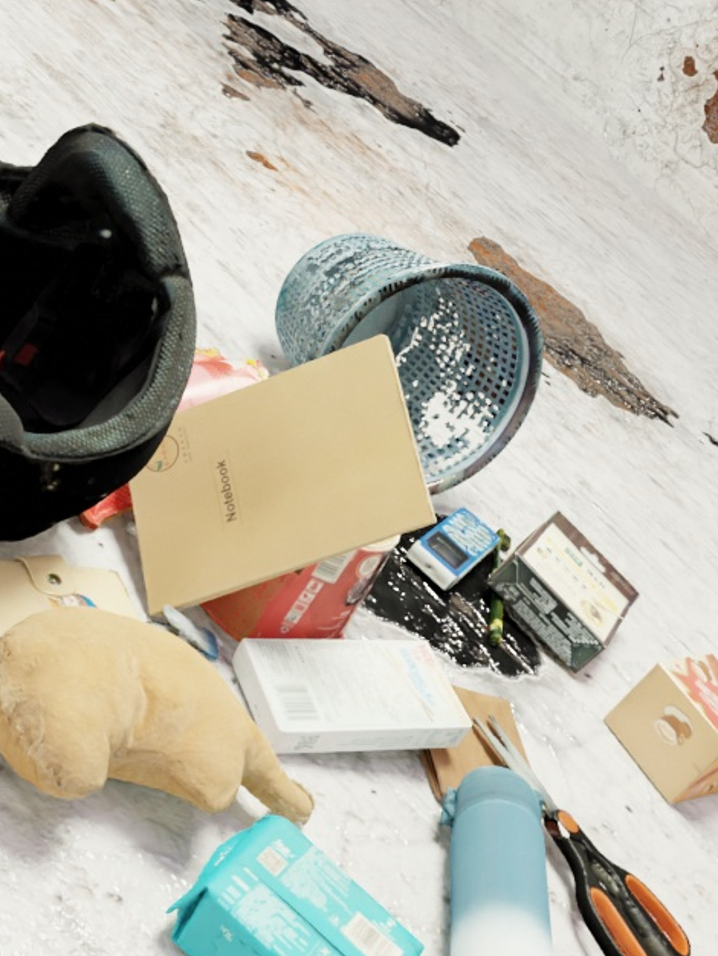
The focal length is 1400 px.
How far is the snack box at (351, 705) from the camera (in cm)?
97.6
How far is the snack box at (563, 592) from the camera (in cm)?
125.5
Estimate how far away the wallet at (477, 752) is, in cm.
103.7
